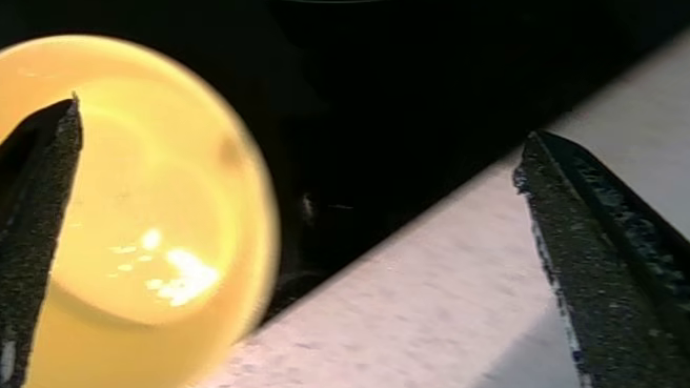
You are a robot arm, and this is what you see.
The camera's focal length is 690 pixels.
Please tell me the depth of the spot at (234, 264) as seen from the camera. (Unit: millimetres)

263

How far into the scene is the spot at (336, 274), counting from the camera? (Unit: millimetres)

274

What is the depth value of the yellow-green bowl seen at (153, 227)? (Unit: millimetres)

266

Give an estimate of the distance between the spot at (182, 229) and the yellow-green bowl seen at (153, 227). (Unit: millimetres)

12

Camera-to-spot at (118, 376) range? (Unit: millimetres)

243

